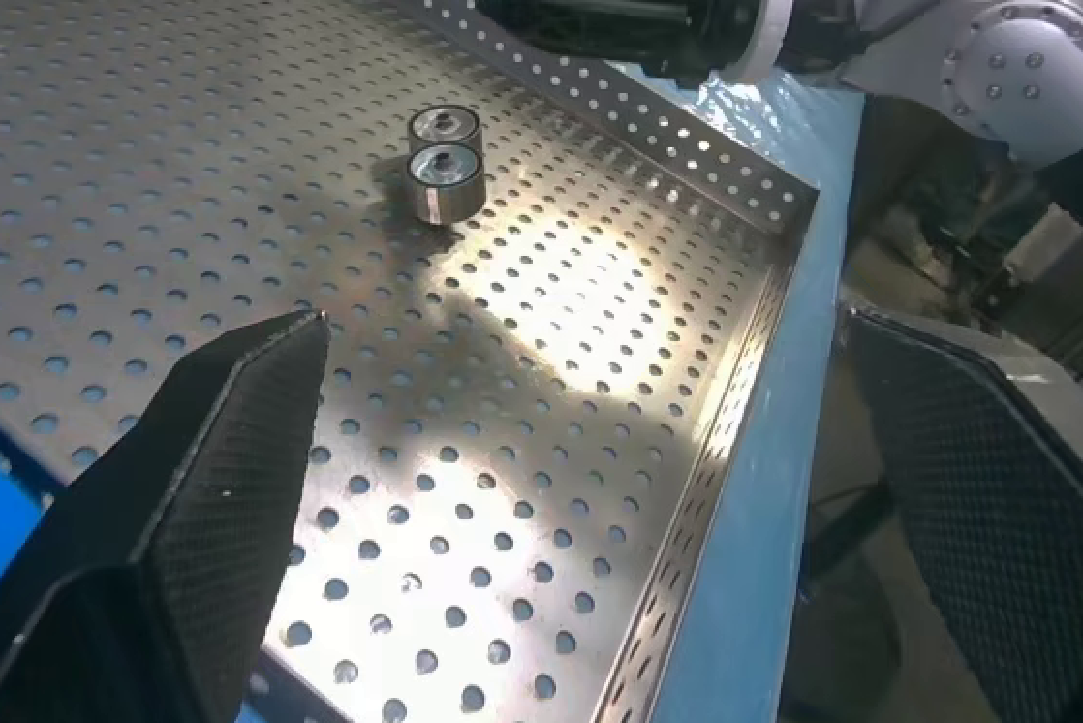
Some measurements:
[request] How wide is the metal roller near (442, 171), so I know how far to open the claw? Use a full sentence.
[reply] The physical width of the metal roller near (442, 171) comes out to 3.2cm.
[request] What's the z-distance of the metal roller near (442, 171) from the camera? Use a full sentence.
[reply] The distance from the camera to the metal roller near (442, 171) is 32.2cm.
